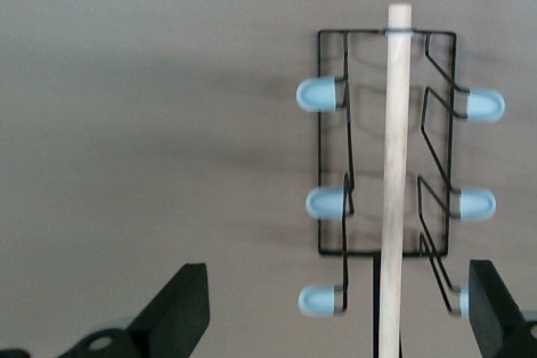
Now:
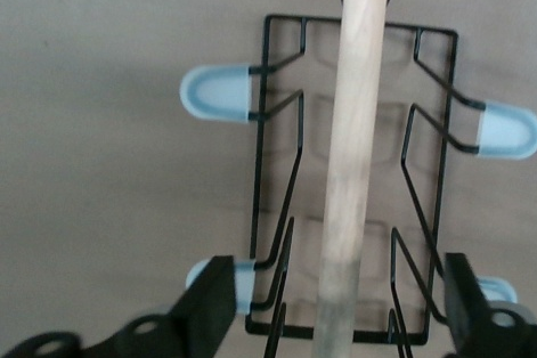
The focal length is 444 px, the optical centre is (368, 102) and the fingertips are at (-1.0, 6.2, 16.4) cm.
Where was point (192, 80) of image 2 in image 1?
[301, 90]
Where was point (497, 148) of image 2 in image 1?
[478, 116]
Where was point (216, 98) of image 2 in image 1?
[315, 101]
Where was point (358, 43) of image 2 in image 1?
[397, 69]
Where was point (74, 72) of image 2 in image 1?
[185, 80]
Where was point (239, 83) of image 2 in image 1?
[329, 91]
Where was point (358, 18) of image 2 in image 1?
[396, 55]
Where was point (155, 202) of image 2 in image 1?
[249, 169]
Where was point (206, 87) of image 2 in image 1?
[309, 94]
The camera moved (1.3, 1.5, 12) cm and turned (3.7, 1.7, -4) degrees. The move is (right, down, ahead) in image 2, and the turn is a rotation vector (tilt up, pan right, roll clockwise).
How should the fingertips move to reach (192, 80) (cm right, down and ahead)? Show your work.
In image 1: (301, 90)
Lens distortion: small
Corrected for the turn = (301, 90) rotated by (-3.7, -1.7, 4) degrees = (287, 114)
Shift in x = 287 - 192 = 95 px
Pixels from centre = 287 - 368 = -81 px
Depth = (focal length * move right - pixels from centre * move ahead) / shift = (444 * 1.3 - (-81) * 12) / 95 = (577.2 - (-972)) / 95 = 1549.2 / 95 = 16.3 cm
Right of the camera = (x - centre x) * depth / focal length = (192 - 368) * 16.3 / 444 = -6.5 cm
Down from the camera = (y - centre y) * depth / focal length = (80 - 102) * 16.3 / 444 = -0.8 cm
From the fingertips = (right, down, depth) - fingertips = (-6.5, -0.8, 16.3) - (-1.0, 6.2, 16.4) = (-5.5, -7.0, -0.1) cm
Between the fingers? no
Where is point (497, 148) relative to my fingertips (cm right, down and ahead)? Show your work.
In image 1: (478, 116)
Lens distortion: small
Corrected for the turn = (478, 116) rotated by (-3.7, -1.7, 4) degrees = (462, 152)
Shift in x = 462 - 497 = -35 px
Pixels from centre = 462 - 368 = 94 px
Depth = (focal length * move right - pixels from centre * move ahead) / shift = (444 * 1.3 - 94 * 12) / (-35) = (577.2 - 1128) / (-35) = -550.8 / (-35) = 15.7 cm
Right of the camera = (x - centre x) * depth / focal length = (497 - 368) * 15.7 / 444 = 4.6 cm
Down from the camera = (y - centre y) * depth / focal length = (148 - 102) * 15.7 / 444 = 1.6 cm
From the fingertips = (right, down, depth) - fingertips = (4.6, 1.6, 15.7) - (-1.0, 6.2, 16.4) = (5.6, -4.6, -0.7) cm
Between the fingers? no
